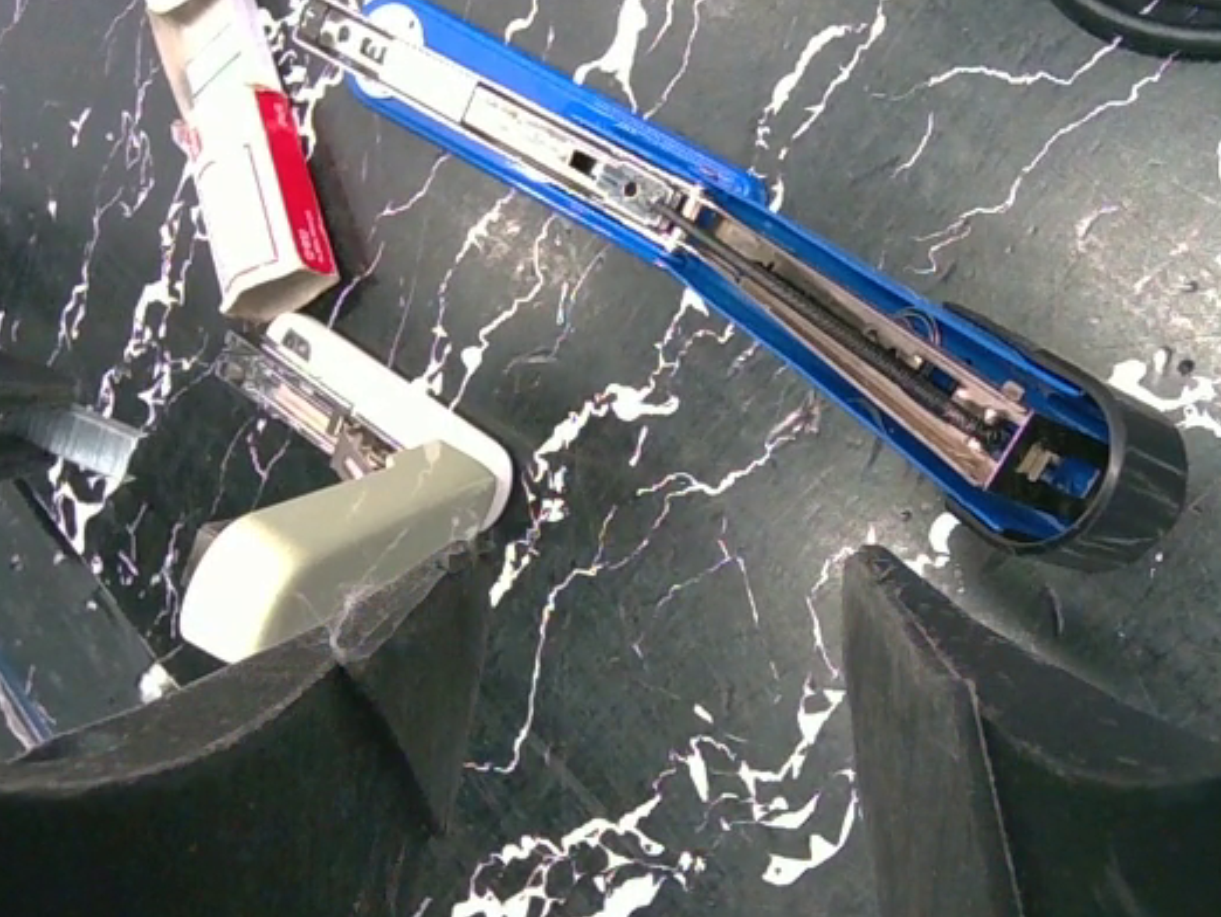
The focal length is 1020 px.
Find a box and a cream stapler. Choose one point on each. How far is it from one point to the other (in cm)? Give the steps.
Box: pixel (237, 136), depth ≈ 32.1 cm
Cream stapler: pixel (319, 550), depth ≈ 19.9 cm
Difference across the image ≈ 14.0 cm
Depth difference = 32.1 - 19.9 = 12.2 cm
Total distance = √(difference across the image² + depth difference²) = √(14.0² + 12.2²) = 18.6 cm
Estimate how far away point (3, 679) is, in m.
0.417
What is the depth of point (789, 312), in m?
0.199
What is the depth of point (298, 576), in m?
0.193
